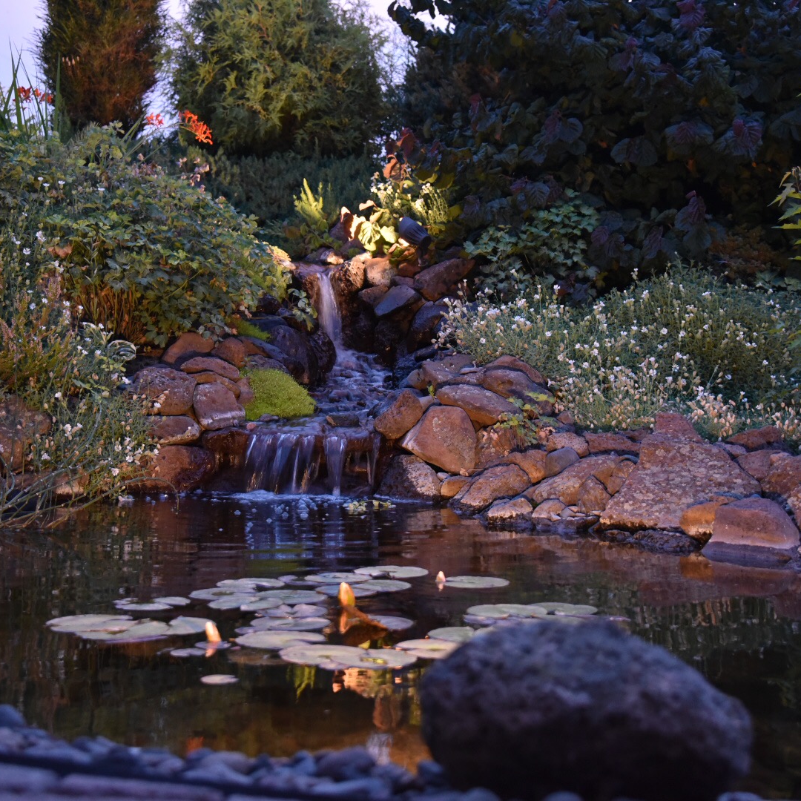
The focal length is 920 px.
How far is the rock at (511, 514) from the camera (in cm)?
613.7
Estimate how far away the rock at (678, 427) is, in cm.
634.4
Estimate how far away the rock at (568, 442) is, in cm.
657.8
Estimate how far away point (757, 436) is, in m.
6.160
